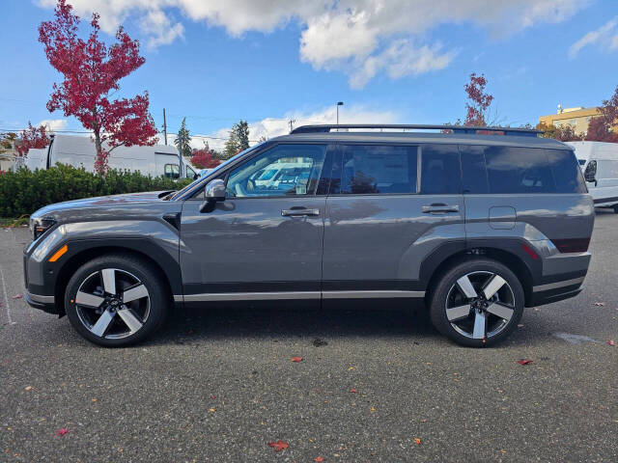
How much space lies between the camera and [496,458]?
2250 mm

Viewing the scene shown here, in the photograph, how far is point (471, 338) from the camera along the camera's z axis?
370 cm

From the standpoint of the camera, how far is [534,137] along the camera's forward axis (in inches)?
155

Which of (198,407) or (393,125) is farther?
(393,125)

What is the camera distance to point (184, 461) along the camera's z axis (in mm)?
2199

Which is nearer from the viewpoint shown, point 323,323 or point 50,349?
point 50,349

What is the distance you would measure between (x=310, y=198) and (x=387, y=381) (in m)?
1.57

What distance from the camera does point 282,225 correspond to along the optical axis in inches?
138

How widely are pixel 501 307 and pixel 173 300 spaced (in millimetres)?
2841

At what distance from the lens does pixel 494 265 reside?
12.0ft

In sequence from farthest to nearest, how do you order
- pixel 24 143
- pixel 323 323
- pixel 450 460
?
1. pixel 24 143
2. pixel 323 323
3. pixel 450 460

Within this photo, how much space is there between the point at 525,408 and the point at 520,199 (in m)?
1.76

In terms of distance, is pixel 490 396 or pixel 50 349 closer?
pixel 490 396

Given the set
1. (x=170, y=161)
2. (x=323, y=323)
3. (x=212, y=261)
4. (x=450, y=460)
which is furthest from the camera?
(x=170, y=161)

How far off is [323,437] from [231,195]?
6.65 feet

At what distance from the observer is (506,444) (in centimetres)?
237

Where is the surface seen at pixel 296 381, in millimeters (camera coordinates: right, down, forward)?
(-87, 1087, 3072)

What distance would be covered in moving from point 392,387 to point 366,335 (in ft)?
3.37

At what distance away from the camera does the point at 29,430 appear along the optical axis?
2445 millimetres

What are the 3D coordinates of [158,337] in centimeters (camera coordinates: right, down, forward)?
(-137, 97, 388)

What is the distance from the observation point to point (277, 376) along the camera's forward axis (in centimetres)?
315

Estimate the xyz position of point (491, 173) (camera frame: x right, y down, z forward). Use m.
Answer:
(1.61, -0.51, 3.72)

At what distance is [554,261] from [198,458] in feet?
10.6
